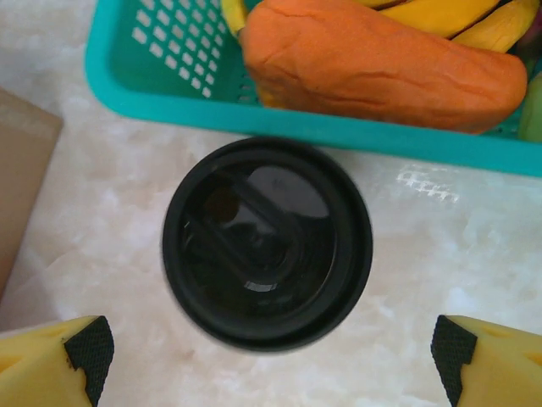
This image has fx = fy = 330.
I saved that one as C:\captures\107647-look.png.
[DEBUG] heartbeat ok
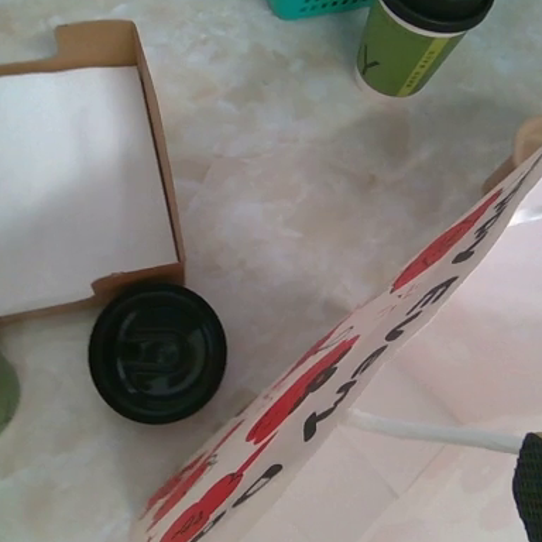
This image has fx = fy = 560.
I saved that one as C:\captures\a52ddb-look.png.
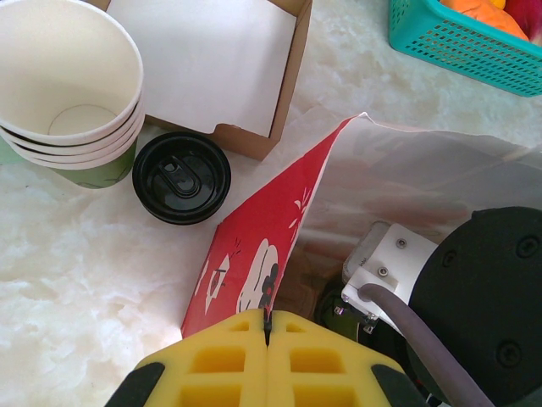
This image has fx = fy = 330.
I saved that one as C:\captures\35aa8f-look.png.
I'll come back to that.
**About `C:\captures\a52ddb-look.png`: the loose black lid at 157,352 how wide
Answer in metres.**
0.090

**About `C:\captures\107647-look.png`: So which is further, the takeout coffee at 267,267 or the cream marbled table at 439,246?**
cream marbled table

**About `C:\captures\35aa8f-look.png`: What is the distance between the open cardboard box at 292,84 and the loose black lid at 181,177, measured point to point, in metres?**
0.152

